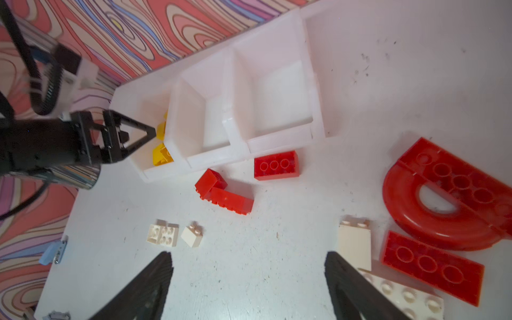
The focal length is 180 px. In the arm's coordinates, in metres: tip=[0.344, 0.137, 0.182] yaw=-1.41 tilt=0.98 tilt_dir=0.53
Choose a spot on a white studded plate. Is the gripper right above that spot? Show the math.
White studded plate: at (401, 296)
Spot straight below the gripper: (305, 250)
Offset right in the picture ≈ 0.085 m
Offset up in the picture ≈ -0.035 m
Picture right, in the arm's axes = (cos(yaw), sin(yaw)) = (cos(-1.41), sin(-1.41)) = (0.160, -0.987)
Picture up, in the arm's axes = (-sin(yaw), cos(yaw)) = (0.987, 0.160)
Move = offset right × picture right + offset up × picture up = 0.085 × (0.160, -0.987) + (-0.035) × (0.987, 0.160) = (-0.021, -0.089) m
Goal = tip + move = (0.344, 0.137) + (-0.021, -0.089) = (0.323, 0.048) m
Distance to move = √((-0.021)² + (-0.089)²) = 0.091 m
Lined up (within 0.02 m)? 0.091 ≥ 0.02, so no
